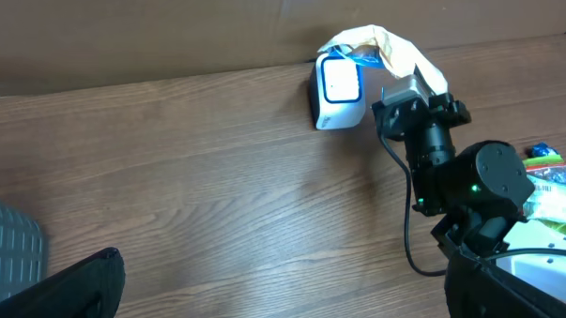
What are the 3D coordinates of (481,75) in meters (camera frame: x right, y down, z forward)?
(0.472, -0.199, 0.720)

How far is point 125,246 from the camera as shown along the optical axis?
0.47 metres

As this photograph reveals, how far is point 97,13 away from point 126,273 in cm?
38.8

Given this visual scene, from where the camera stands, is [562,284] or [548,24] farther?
[548,24]

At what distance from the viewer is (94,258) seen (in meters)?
0.08

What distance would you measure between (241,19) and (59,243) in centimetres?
45.7

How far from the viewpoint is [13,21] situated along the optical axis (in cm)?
41.7

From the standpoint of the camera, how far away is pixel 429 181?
37.9cm

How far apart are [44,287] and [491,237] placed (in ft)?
1.33

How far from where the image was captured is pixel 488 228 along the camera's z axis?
1.132 ft

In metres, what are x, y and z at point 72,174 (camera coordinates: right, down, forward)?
(-0.349, 0.025, 0.500)

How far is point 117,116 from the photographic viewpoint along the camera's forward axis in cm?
54.5

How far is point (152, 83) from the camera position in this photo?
1.899ft

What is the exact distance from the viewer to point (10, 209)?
38.4 centimetres

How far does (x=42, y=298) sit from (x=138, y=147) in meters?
0.51

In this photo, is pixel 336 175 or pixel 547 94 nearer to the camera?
pixel 336 175

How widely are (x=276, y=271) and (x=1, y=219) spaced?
14.42 inches

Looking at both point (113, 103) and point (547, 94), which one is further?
point (547, 94)

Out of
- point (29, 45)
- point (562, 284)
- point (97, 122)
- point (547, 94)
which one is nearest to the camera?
point (562, 284)

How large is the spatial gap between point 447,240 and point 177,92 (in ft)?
1.66

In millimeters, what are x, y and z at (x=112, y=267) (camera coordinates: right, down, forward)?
(-51, 32, 90)

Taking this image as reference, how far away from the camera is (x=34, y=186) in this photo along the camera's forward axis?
0.48 meters

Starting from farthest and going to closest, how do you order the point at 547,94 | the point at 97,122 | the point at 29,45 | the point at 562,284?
the point at 547,94
the point at 97,122
the point at 29,45
the point at 562,284
